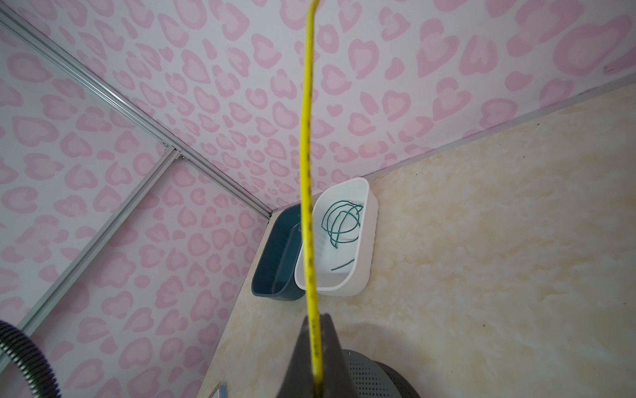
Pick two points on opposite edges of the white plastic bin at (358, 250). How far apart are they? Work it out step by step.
Actual span ≈ 24.9 cm
Edge pixels: (345, 181), (345, 295)
Apparent span = 295 − 181 = 114 px
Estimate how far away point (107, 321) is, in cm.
56.9
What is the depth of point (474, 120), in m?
0.442
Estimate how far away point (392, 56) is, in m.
0.401
